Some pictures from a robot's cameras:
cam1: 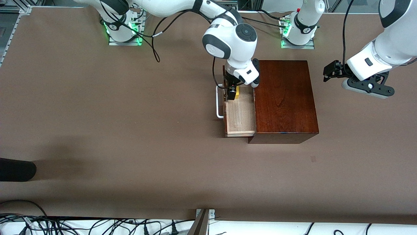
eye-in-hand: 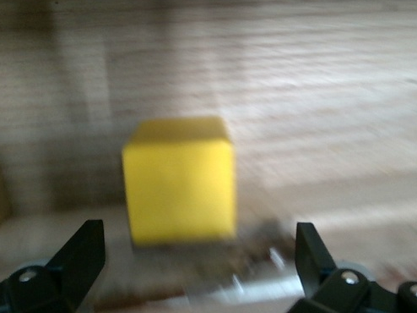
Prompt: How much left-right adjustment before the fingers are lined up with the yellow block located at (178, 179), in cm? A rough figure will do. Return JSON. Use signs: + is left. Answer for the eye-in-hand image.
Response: {"left_cm": 1}

